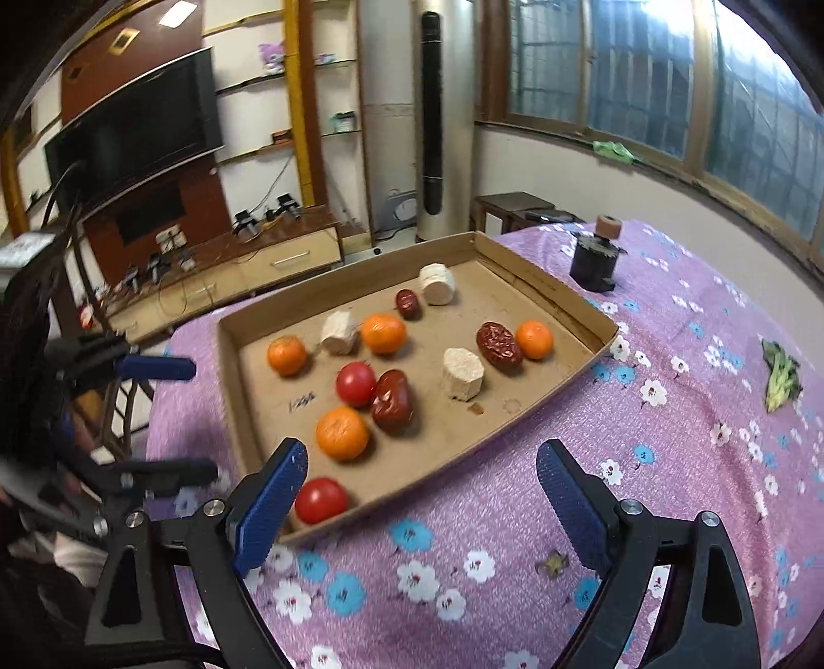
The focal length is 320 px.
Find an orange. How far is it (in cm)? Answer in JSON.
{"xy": [341, 433], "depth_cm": 18.4}
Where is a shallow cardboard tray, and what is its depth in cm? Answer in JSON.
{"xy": [502, 286], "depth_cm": 33.4}
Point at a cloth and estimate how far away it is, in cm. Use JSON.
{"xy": [442, 577], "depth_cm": 14.7}
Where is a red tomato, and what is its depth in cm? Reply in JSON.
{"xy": [356, 380], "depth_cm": 21.1}
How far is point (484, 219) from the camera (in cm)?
152.3
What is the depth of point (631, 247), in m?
0.451
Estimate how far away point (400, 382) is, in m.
0.210
